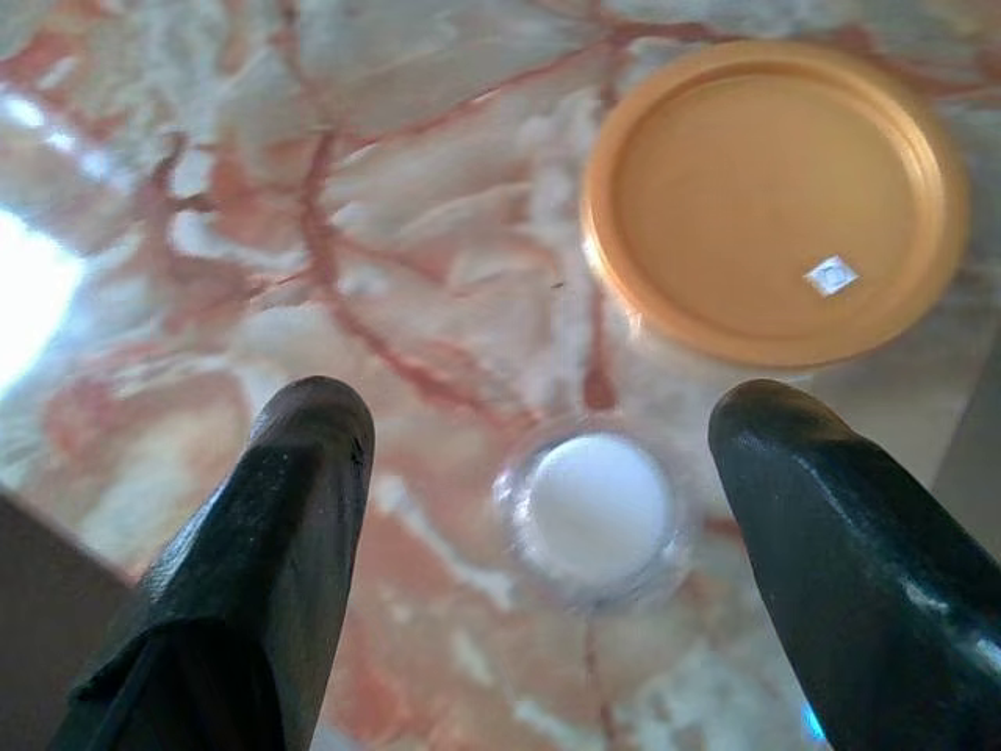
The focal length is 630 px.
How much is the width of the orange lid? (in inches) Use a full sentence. The physical width of the orange lid comes out to 4.4in.
